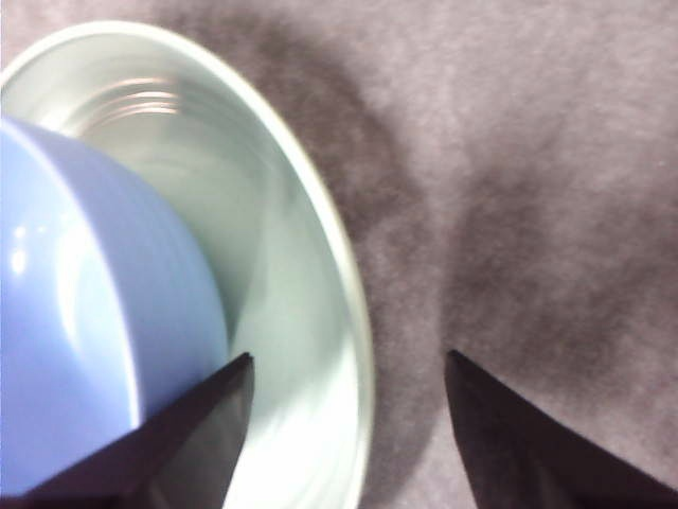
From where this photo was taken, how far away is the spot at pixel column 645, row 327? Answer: approximately 11 centimeters
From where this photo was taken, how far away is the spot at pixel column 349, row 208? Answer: approximately 14 centimeters
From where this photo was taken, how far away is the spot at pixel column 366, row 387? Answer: approximately 13 centimeters
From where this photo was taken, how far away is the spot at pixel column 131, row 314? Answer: approximately 10 centimeters
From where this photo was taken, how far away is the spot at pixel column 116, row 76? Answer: approximately 16 centimeters
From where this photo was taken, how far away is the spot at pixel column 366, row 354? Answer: approximately 13 centimeters
